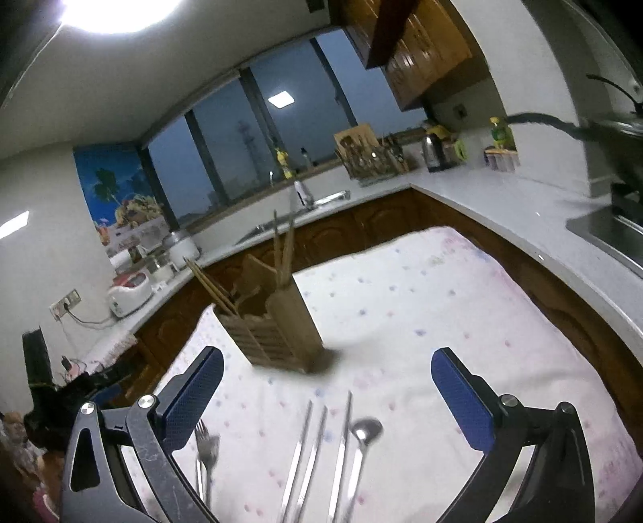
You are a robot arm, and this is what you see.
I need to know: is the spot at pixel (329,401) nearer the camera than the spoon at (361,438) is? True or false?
false

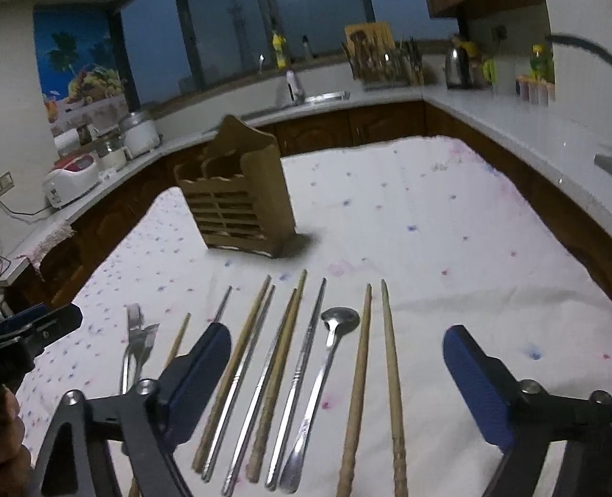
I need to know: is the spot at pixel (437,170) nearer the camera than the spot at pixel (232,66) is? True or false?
true

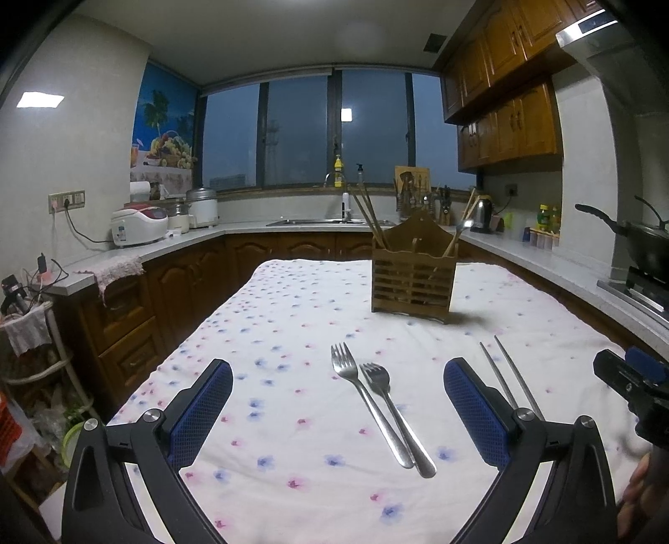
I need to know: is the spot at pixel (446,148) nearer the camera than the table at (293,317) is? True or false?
false

